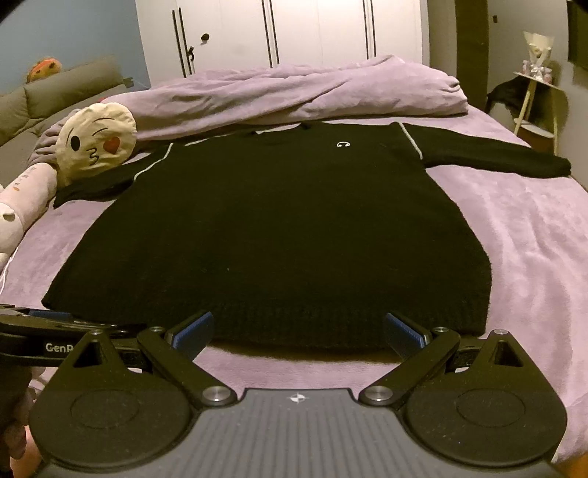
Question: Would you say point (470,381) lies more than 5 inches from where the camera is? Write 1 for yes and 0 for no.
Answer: 0

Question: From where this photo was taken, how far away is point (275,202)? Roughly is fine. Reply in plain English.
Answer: The camera sees point (275,202) at a depth of 15 inches.

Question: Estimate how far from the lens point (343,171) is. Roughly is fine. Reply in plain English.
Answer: The estimated depth of point (343,171) from the camera is 18 inches.

